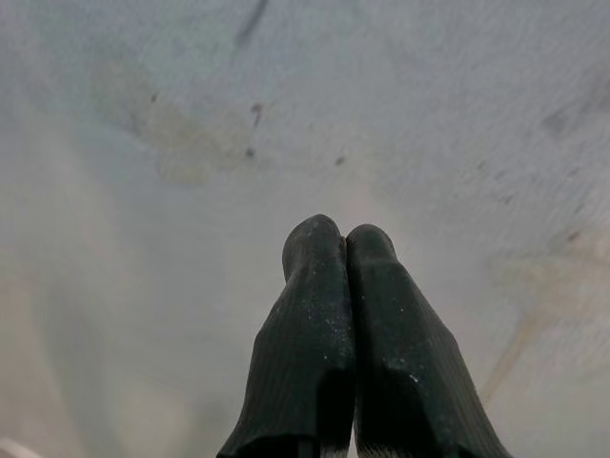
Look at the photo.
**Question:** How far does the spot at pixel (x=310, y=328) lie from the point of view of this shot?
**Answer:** About 6.0 cm.

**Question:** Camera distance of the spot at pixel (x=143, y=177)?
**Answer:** About 26.7 cm.

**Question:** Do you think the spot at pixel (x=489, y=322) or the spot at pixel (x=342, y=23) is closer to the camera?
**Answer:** The spot at pixel (x=342, y=23).

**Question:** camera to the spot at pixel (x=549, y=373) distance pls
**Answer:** About 22.8 cm.

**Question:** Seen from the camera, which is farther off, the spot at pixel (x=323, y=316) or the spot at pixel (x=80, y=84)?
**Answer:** The spot at pixel (x=80, y=84).

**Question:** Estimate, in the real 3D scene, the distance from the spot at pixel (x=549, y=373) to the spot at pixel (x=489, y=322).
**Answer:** About 4.8 cm.

